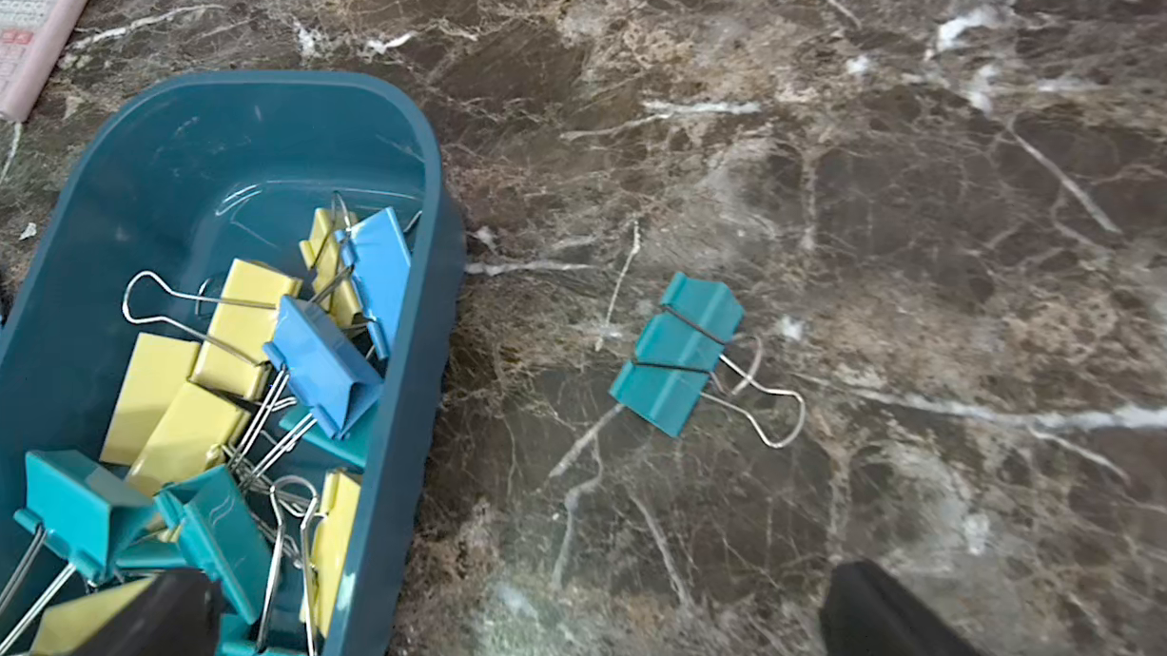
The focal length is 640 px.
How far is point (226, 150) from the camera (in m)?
0.297
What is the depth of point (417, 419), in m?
0.227
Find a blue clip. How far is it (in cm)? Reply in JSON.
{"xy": [337, 387], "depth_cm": 23.2}
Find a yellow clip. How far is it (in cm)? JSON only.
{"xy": [242, 327], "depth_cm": 26.8}
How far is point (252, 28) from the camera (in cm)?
36.0
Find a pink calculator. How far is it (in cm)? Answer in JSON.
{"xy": [13, 34], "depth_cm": 38.7}
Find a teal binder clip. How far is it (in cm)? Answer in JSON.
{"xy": [95, 513], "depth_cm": 22.5}
